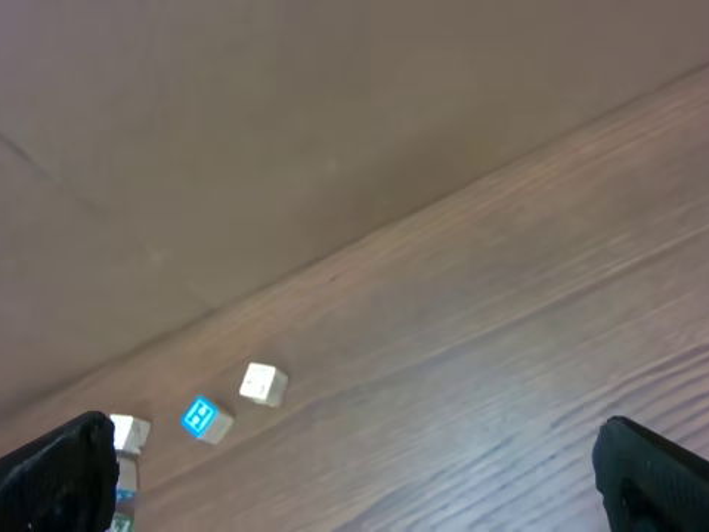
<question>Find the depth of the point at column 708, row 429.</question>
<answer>About 33.7 cm</answer>
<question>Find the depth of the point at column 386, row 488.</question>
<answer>About 39.1 cm</answer>
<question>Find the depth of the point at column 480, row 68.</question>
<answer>About 41.5 cm</answer>
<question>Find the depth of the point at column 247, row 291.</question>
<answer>About 54.9 cm</answer>
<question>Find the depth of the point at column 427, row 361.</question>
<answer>About 43.6 cm</answer>
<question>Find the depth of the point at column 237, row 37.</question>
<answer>About 33.6 cm</answer>
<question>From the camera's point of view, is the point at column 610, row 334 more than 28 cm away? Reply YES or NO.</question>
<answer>YES</answer>
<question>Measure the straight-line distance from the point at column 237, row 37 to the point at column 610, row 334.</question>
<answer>About 37.2 cm</answer>
